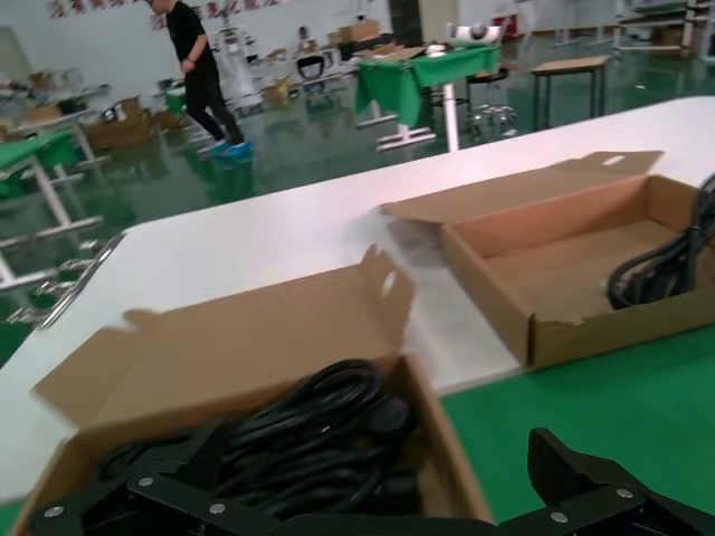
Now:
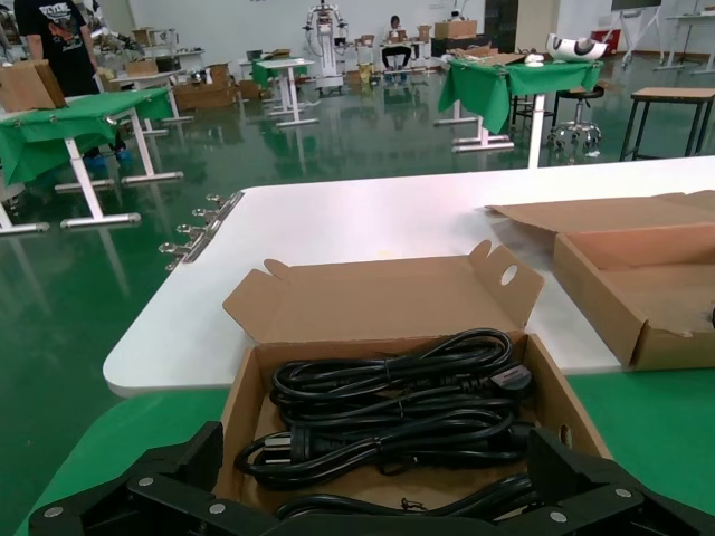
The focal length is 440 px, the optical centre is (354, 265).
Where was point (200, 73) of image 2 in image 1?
[110, 110]
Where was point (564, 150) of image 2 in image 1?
[483, 133]
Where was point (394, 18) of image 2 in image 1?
[302, 29]
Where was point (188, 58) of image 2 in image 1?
[94, 97]
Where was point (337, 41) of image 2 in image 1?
[250, 59]
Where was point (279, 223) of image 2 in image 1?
[160, 262]
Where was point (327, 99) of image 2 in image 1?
[249, 118]
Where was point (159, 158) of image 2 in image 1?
[79, 204]
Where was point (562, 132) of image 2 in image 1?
[478, 116]
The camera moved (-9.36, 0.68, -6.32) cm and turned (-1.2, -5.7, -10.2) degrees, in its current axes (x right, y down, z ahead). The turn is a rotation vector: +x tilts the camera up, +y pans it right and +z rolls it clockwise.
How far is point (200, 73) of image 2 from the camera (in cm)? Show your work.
Match in image 1: (110, 110)
Lens distortion: small
Corrected for the turn = (110, 110) rotated by (1.2, 5.7, 10.2) degrees = (193, 71)
Parallax in x = 193 − 200 = -7 px, too small to triangulate
Estimated depth ≈ 615.7 cm
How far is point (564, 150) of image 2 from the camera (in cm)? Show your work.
Match in image 1: (483, 133)
Lens distortion: small
Corrected for the turn = (483, 133) rotated by (1.2, 5.7, 10.2) degrees = (556, 148)
Parallax in x = 556 − 564 = -8 px, too small to triangulate
Estimated depth ≈ 357.8 cm
